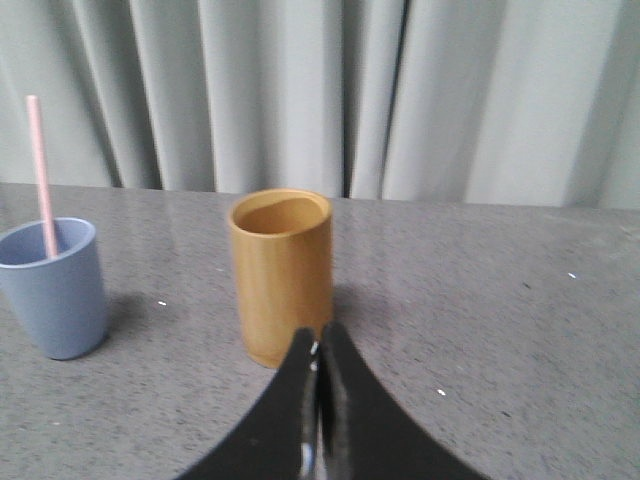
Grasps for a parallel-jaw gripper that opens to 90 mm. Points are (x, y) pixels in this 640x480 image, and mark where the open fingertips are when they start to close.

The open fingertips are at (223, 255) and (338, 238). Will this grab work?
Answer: Yes

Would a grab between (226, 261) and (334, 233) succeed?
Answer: Yes

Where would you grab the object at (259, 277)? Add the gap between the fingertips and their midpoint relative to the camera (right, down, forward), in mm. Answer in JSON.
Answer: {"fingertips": [[223, 246], [338, 238]], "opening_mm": 90, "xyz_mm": [-27, 11, 385]}

